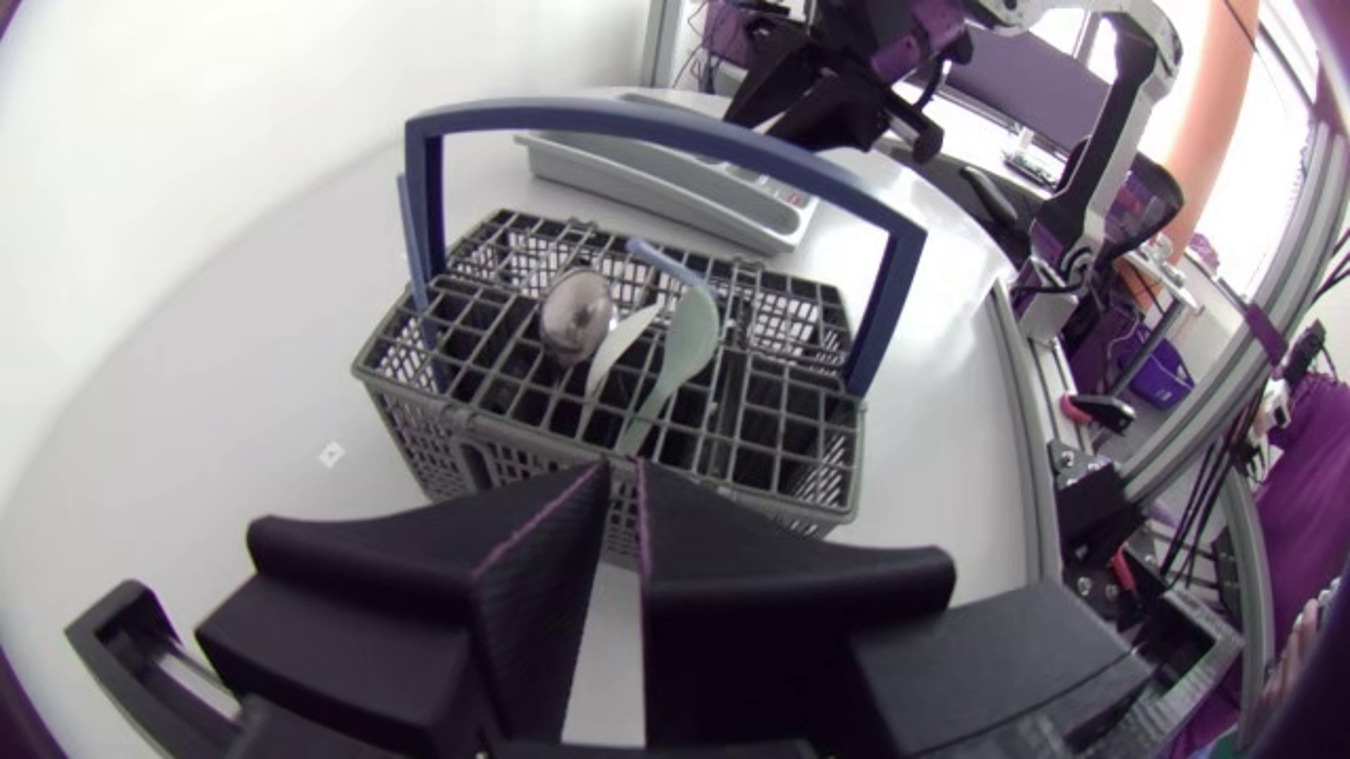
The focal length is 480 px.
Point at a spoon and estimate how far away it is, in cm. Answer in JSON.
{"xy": [574, 317], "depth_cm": 19.6}
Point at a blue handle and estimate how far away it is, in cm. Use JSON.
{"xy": [676, 144], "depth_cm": 15.3}
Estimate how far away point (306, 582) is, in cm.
3.7
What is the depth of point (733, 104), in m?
0.289
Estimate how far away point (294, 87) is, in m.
0.418
